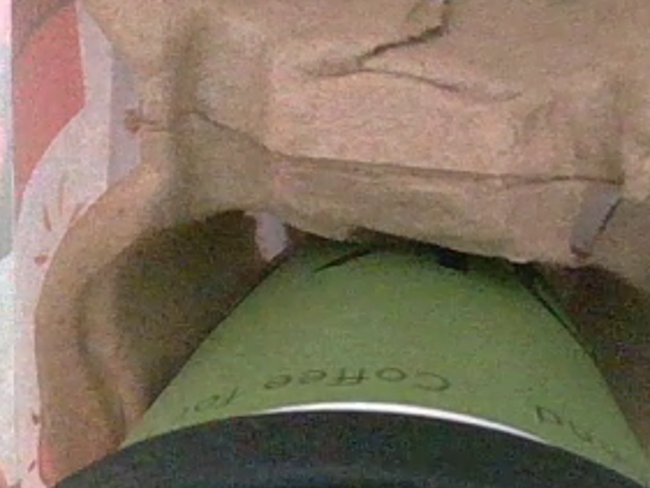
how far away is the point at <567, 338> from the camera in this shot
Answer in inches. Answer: 4.9 in
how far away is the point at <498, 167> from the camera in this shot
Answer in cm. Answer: 12.3 cm
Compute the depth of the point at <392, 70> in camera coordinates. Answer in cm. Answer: 12.6 cm
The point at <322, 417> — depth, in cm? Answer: 7.7 cm
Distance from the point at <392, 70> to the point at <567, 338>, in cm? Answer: 4.4 cm
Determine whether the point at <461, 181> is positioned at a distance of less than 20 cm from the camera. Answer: yes
